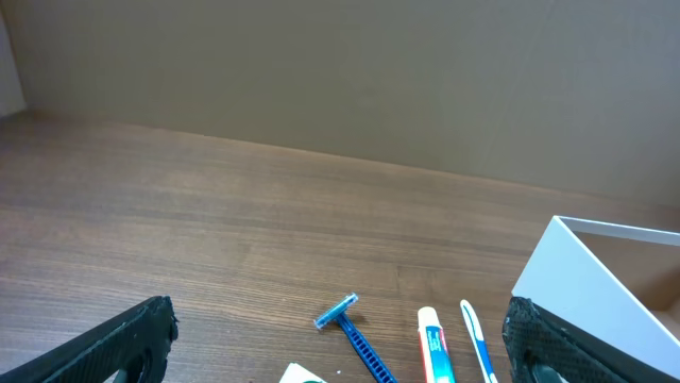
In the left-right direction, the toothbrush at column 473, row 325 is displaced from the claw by 12 centimeters right.
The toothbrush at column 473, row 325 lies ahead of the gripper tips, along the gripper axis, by 16 centimeters.
